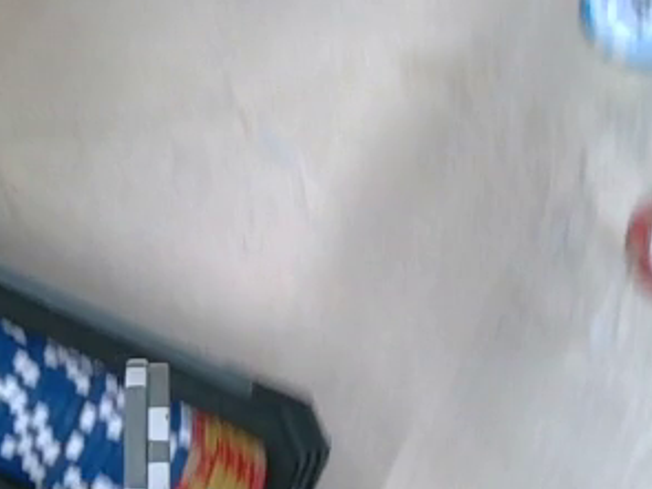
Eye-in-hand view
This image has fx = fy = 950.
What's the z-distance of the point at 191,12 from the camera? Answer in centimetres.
35.9 cm
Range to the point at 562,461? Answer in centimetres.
31.8 cm
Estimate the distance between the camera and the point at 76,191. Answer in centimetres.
33.6 cm
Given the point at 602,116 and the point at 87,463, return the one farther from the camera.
The point at 602,116
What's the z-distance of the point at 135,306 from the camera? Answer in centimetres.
32.5 cm
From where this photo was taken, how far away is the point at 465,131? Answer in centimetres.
35.0 cm
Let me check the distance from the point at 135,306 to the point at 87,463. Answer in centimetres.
8.7 cm
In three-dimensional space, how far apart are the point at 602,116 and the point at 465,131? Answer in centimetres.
4.8 cm
